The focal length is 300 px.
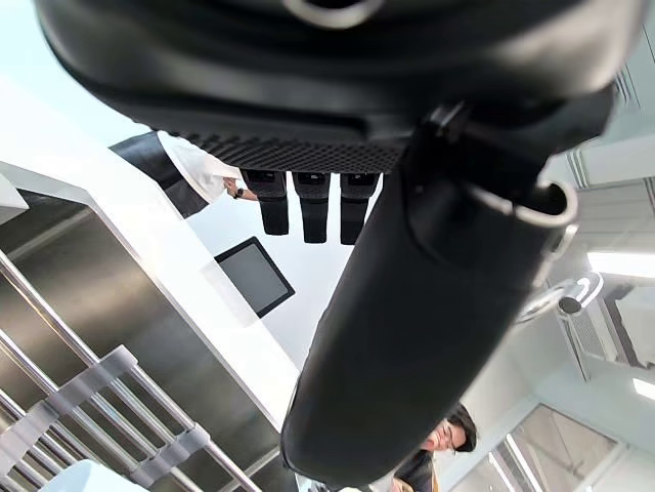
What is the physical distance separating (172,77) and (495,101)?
4.7 centimetres

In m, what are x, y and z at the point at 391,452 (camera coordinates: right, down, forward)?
(0.013, 0.050, 0.079)

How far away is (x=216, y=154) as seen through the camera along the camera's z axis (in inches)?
3.22

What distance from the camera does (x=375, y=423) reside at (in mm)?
75

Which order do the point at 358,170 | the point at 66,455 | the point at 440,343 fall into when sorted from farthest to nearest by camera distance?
the point at 66,455 → the point at 358,170 → the point at 440,343

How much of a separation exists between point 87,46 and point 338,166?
0.057 m

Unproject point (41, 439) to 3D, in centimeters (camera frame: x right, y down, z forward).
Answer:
(-19.5, 11.6, 19.0)

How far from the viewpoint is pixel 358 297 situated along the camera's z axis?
2.53 inches

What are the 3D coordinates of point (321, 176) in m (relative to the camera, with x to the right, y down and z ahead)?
(-0.008, -0.033, 0.121)

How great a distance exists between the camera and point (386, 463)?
8.1 cm

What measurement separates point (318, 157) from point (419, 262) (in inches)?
1.71

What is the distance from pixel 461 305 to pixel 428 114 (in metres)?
0.033

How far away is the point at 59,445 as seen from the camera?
0.650 feet

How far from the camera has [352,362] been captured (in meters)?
0.069

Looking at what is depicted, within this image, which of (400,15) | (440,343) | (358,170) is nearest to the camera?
(400,15)

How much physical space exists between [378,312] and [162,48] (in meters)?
0.054

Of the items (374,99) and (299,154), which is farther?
(299,154)

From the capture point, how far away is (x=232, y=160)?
3.39 inches

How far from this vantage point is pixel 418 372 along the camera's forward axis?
0.065m

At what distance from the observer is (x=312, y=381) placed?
0.079m

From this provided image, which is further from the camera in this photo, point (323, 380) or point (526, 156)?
point (323, 380)

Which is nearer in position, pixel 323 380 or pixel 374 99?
pixel 374 99

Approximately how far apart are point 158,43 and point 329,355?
6.4cm
